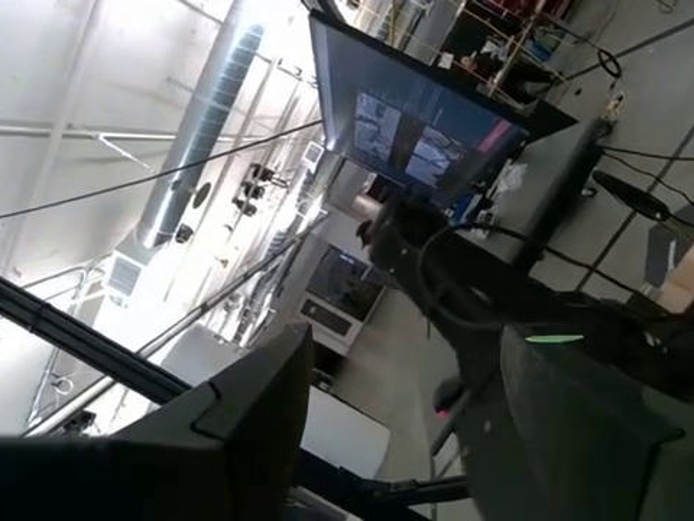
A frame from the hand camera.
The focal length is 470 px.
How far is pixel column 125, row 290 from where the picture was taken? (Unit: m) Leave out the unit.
3.85
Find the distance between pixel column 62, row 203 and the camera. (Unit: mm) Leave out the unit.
3175
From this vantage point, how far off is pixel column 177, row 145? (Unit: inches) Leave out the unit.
140
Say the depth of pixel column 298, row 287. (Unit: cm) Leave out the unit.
513
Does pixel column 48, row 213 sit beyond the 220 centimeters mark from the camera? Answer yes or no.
yes
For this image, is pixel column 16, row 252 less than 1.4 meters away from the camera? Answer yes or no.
no
